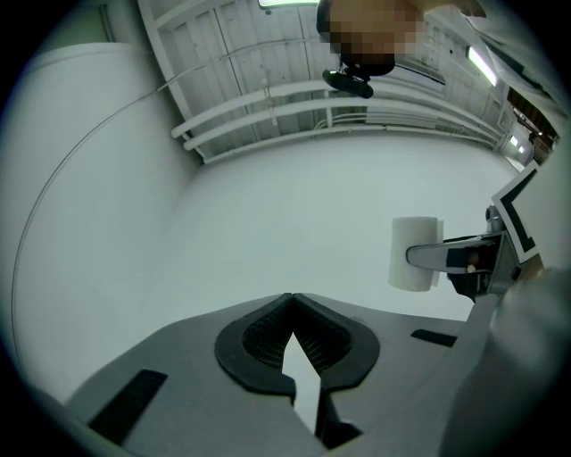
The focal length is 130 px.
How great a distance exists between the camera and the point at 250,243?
2.024 ft

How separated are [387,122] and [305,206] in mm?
1445

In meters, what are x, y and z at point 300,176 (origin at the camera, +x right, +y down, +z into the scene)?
(0.085, -0.336, 0.845)

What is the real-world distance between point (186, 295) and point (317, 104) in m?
1.571

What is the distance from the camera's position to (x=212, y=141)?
1289 mm

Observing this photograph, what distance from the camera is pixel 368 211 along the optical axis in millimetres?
597

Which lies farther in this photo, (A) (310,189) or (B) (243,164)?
(B) (243,164)

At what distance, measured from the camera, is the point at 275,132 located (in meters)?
1.339

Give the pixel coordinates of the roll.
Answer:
(404, 271)

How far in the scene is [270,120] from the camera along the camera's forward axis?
4.033 feet

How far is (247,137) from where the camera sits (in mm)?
1347

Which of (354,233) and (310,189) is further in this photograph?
(310,189)

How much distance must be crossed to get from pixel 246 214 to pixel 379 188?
30.31 inches

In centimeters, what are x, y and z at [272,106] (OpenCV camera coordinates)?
(-12.5, -103.6, 92.1)

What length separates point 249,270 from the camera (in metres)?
0.539

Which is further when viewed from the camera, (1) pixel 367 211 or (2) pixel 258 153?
(2) pixel 258 153

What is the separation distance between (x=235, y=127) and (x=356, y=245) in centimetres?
126.9

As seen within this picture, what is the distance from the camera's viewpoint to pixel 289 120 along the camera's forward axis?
4.097 ft
